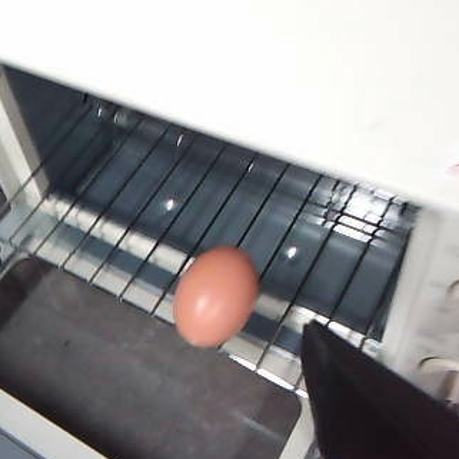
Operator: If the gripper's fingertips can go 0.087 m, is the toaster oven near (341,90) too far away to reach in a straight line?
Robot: yes
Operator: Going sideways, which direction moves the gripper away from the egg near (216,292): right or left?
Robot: left
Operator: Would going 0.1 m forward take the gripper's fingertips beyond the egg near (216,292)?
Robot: no
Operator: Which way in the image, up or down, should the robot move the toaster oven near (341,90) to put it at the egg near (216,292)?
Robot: down
